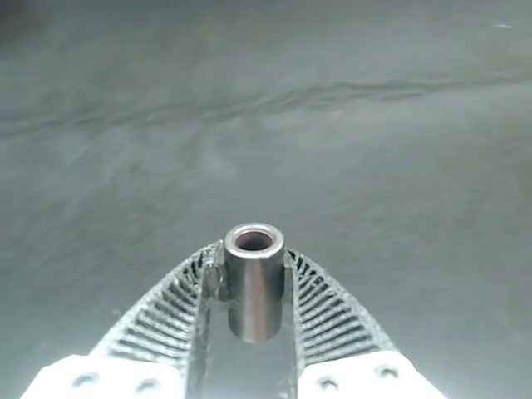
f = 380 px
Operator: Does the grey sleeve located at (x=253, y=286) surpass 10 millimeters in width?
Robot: Yep.
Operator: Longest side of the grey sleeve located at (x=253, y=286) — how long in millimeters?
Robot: Approximately 42 millimeters.
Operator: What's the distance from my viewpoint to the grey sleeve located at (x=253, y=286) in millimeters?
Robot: Approximately 121 millimeters.
